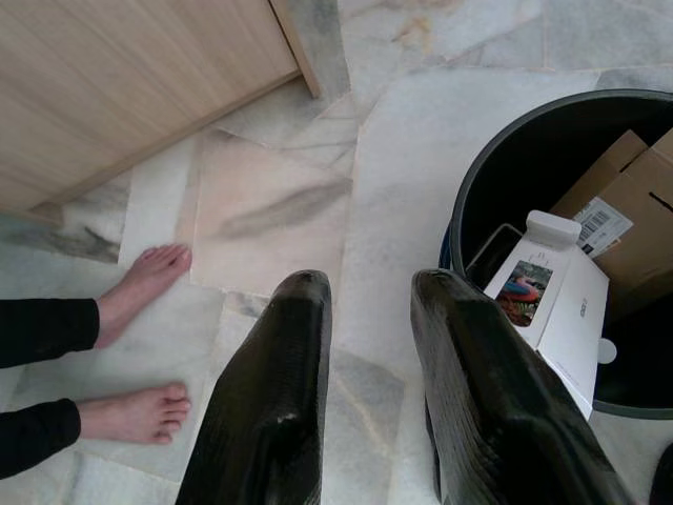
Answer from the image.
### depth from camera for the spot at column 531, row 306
Approx. 40.1 cm

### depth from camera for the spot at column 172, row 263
Approx. 77.1 cm

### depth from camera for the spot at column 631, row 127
Approx. 42.4 cm

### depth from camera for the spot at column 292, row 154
Approx. 77.8 cm

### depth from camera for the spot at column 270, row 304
Approx. 7.8 cm

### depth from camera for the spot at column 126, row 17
Approx. 50.9 cm

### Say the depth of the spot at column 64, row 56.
Approx. 52.3 cm

